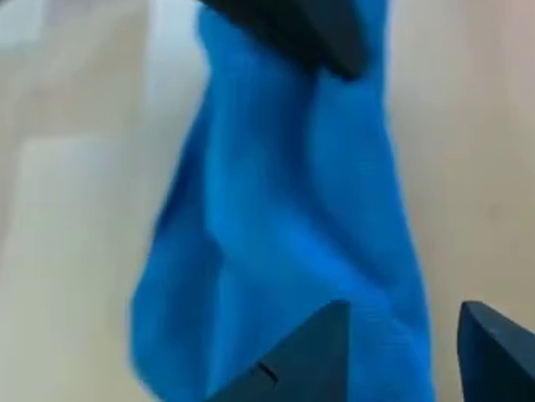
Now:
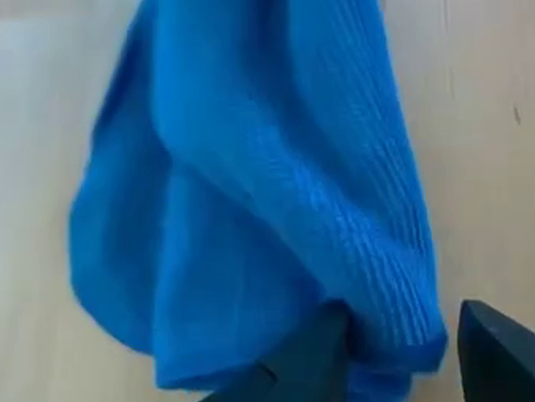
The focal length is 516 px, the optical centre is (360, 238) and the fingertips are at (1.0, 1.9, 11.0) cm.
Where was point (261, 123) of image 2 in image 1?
[294, 221]
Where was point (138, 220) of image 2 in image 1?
[191, 313]
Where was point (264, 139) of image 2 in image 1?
[297, 233]
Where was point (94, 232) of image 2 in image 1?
[153, 316]
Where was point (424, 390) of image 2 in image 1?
out of view
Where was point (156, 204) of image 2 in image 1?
[206, 296]
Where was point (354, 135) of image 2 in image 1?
[369, 232]
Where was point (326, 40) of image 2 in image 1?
[345, 157]
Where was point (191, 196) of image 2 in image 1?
[236, 283]
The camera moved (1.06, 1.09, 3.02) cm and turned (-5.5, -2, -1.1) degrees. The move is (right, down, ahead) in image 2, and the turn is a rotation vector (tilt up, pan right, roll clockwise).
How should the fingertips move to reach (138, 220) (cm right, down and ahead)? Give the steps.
In image 1: (191, 313)
Lens distortion: small
Without the rotation = (191, 313) rotated by (5.5, 2, 1.1) degrees = (211, 259)
Disparity in x = 211 − 138 = 73 px
Pixels from centre = 211 − 360 = -149 px
Depth = (focal length × move right − pixels from centre × move ahead) ÷ disparity = (516 × 1.06 − (-149) × 3.02) ÷ 73 = (546.96 − (-449.98)) ÷ 73 = 996.94 ÷ 73 = 13.7 cm
Right of the camera = (x − centre x) × depth ÷ focal length = (138 − 360) × 13.7 ÷ 516 = -5.9 cm
Down from the camera = (y − centre y) × depth ÷ focal length = (220 − 238) × 13.7 ÷ 516 = -0.5 cm
From the fingertips = (right, down, depth) − fingertips = (-5.9, -0.5, 13.7) − (1.0, 1.9, 11.0) = (-6.9, -2.4, 2.7) cm
Between the fingers? no
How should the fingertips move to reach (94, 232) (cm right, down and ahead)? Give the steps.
In image 1: (153, 316)
Lens distortion: small
Without the rotation = (153, 316) rotated by (5.5, 2, 1.1) degrees = (175, 262)
Disparity in x = 175 − 94 = 81 px
Pixels from centre = 175 − 360 = -185 px
Depth = (focal length × move right − pixels from centre × move ahead) ÷ disparity = (516 × 1.06 − (-185) × 3.02) ÷ 81 = (546.96 − (-558.7)) ÷ 81 = 1105.66 ÷ 81 = 13.7 cm
Right of the camera = (x − centre x) × depth ÷ focal length = (94 − 360) × 13.7 ÷ 516 = -7.1 cm
Down from the camera = (y − centre y) × depth ÷ focal length = (232 − 238) × 13.7 ÷ 516 = -0.2 cm
From the fingertips = (right, down, depth) − fingertips = (-7.1, -0.2, 13.7) − (1.0, 1.9, 11.0) = (-8.1, -2.1, 2.7) cm
Between the fingers? no
